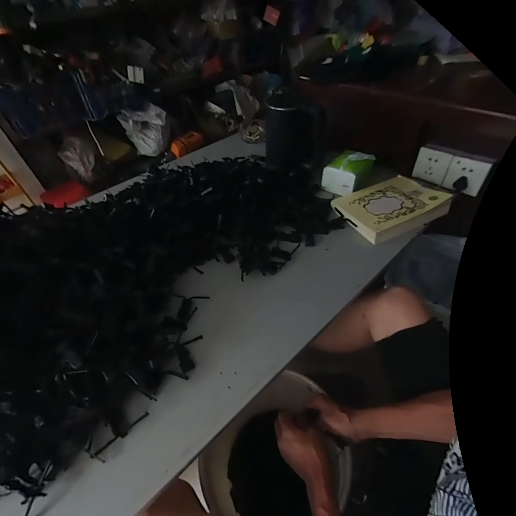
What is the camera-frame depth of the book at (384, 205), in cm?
67.5
